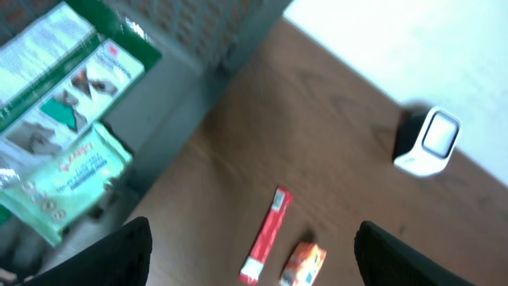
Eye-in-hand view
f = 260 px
Which way, and how far, should the hand shift sideways to be centered on the red bar at pixel 282,199?
Right 4.7 cm
Gripper needs to face the orange packet at pixel 305,261. What's the shift across and up/down?
Right 7.6 cm and down 25.9 cm
Going 10 cm along the direction the fingers point: short of the red bar at pixel 282,199 still?
Yes
distance from camera to the orange packet at pixel 305,261?
Approximately 38.8 cm
